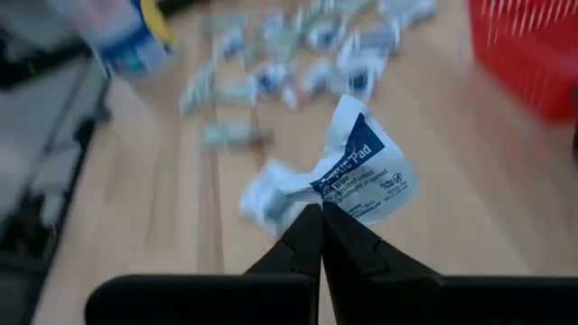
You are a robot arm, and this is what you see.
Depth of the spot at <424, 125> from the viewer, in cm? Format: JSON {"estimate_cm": 23.3}
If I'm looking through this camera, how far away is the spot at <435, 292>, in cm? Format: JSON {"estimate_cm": 3.5}
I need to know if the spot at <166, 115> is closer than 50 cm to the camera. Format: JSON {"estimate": true}
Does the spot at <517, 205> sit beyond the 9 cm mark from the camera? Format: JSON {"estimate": true}
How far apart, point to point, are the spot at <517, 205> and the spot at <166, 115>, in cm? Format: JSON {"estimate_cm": 35.0}
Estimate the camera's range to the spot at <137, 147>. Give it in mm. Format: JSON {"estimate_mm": 335}
